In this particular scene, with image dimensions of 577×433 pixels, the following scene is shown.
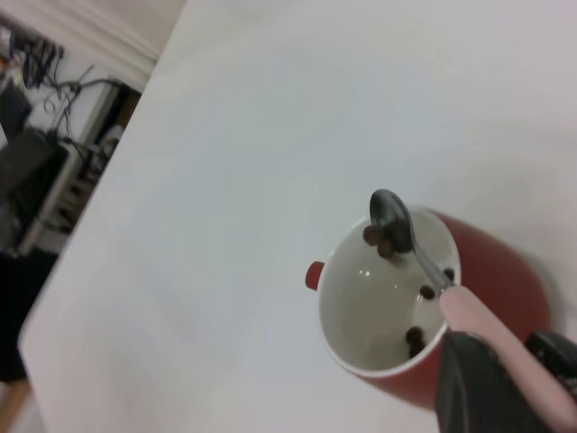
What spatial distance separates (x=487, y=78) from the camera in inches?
13.78

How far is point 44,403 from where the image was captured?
0.66 meters

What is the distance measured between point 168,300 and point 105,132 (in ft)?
2.53

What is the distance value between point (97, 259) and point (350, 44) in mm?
422

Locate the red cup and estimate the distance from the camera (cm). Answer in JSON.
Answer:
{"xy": [491, 279], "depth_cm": 23.5}

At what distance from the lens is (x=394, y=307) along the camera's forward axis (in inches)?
10.46

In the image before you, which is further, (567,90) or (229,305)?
(229,305)

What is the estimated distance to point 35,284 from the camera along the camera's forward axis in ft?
4.22

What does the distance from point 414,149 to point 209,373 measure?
245mm

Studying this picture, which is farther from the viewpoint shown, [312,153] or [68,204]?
[68,204]

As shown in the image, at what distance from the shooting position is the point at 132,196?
27.01 inches

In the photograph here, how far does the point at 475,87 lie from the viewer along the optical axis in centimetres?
35.5

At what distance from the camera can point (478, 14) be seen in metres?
0.37

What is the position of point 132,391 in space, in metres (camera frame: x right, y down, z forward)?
(-0.145, 0.163, 0.531)

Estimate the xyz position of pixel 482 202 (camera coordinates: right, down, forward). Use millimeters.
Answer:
(117, -11, 325)

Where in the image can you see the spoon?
(393,219)

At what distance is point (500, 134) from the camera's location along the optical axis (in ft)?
1.08

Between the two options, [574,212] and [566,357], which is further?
[574,212]

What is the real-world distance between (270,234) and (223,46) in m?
0.29
